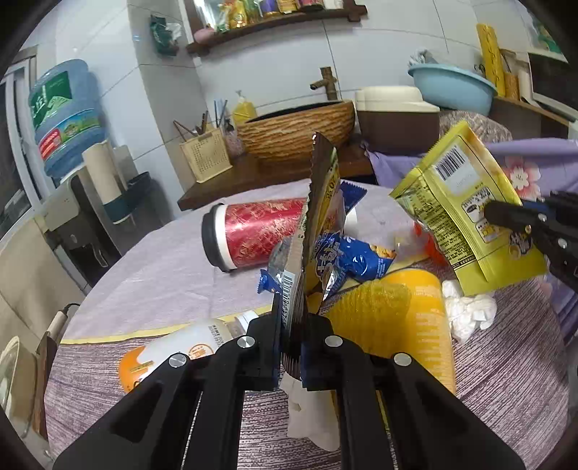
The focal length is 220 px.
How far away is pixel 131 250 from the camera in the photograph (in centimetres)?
40.6

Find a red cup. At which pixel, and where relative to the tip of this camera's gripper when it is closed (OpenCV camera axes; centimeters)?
[253,231], offset (-3.9, -4.7, 10.8)

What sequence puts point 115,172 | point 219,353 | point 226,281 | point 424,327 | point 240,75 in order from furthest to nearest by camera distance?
point 240,75 → point 115,172 → point 226,281 → point 424,327 → point 219,353

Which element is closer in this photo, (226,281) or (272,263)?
(272,263)

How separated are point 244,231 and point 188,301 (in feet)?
0.403

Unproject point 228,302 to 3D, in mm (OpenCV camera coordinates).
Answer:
(-73, 70, 249)

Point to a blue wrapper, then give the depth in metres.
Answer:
[353, 260], 0.218 metres

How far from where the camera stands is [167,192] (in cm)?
67.1

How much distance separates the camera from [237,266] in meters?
0.258

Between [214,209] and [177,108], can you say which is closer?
[214,209]

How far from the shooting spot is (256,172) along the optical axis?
615mm

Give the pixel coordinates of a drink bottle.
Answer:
(161, 350)

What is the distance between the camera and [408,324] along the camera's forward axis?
11.7 centimetres

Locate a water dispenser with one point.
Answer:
[68, 119]

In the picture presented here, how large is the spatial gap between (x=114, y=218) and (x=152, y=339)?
454 millimetres

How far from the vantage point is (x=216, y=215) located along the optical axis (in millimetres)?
246

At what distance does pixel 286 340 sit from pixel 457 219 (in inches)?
6.00

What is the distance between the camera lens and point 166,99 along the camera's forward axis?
54.7 cm

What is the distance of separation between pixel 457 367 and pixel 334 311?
0.444 feet

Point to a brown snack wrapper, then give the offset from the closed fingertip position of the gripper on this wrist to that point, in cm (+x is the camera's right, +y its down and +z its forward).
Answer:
(317,203), offset (1.2, -5.1, -3.8)

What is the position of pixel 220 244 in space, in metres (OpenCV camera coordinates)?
(-0.077, 0.002, 0.238)

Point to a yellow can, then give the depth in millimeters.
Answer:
(408, 318), 120 millimeters

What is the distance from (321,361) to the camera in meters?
0.072
